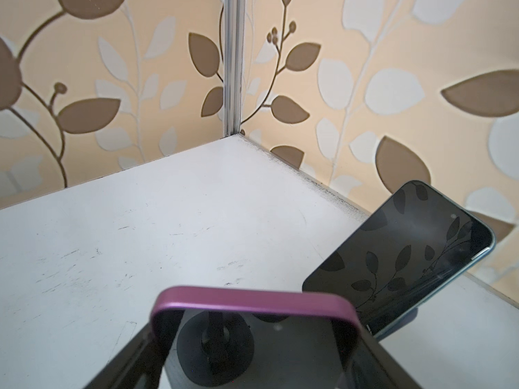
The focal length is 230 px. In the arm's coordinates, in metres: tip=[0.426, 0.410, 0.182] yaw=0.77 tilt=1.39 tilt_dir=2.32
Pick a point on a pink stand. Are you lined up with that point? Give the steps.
Pink stand: pixel (255, 297)
Spot straight below the gripper: (251, 329)
Gap right in the picture ~ -0.001 m
Gap up in the picture ~ -0.003 m
Picture right, in the arm's axes = (cos(yaw), sin(yaw)) = (cos(0.77), sin(0.77)) = (0.718, 0.696)
Picture up, in the arm's axes = (-sin(yaw), cos(yaw)) = (-0.696, 0.718)
Move = gap right * picture right + gap up * picture up = -0.001 * (0.718, 0.696) + (-0.003) * (-0.696, 0.718) = (0.001, -0.003) m
New position = tip + move = (0.426, 0.410) + (0.001, -0.003) = (0.427, 0.407) m
Length of the move = sqrt(0.001**2 + (-0.003)**2) = 0.003 m
Lined up (within 0.02 m)? 0.003 < 0.02, so yes
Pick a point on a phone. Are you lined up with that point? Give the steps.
Phone: pixel (398, 255)
Spot straight below the gripper: (251, 329)
Gap right in the picture ~ 0.124 m
Gap up in the picture ~ 0.079 m
Picture right, in the arm's axes = (cos(yaw), sin(yaw)) = (cos(0.77), sin(0.77)) = (0.718, 0.696)
Picture up, in the arm's axes = (-sin(yaw), cos(yaw)) = (-0.696, 0.718)
Move = gap right * picture right + gap up * picture up = 0.124 * (0.718, 0.696) + 0.079 * (-0.696, 0.718) = (0.034, 0.143) m
New position = tip + move = (0.426, 0.410) + (0.034, 0.143) = (0.460, 0.553) m
Length of the move = sqrt(0.034**2 + 0.143**2) = 0.147 m
Lined up (within 0.02 m)? 0.147 >= 0.02, so no
